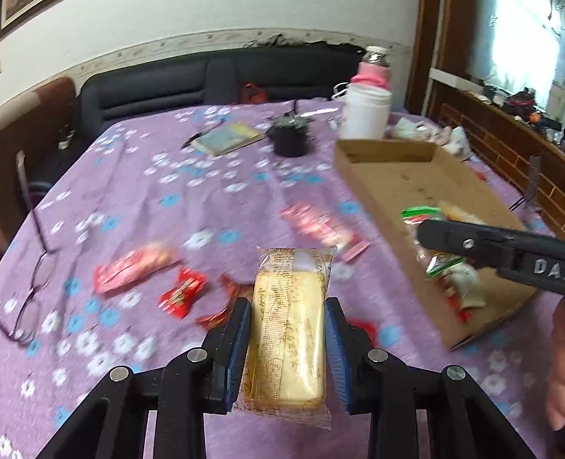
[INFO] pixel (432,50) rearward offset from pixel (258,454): 104.7 cm
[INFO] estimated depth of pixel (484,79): 94.0 cm
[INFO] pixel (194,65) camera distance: 117.3 cm
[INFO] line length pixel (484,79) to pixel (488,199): 127.0 cm
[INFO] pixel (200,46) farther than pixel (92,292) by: 105.4 cm
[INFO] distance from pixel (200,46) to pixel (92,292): 159.9 cm
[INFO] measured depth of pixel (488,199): 30.4 cm
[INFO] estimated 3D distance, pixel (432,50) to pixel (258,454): 189.4 cm
